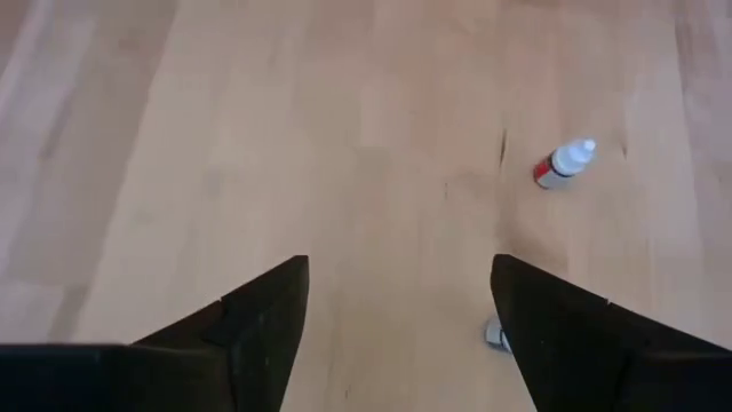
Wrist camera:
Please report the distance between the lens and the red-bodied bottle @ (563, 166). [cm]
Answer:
approx. 21.9 cm
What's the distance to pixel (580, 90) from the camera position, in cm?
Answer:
approx. 27.0 cm
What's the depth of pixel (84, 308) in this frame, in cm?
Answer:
approx. 20.7 cm
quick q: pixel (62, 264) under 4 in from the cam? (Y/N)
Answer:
N
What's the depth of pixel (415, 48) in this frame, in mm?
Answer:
approx. 269 mm
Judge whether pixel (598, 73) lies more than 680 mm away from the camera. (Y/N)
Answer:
N
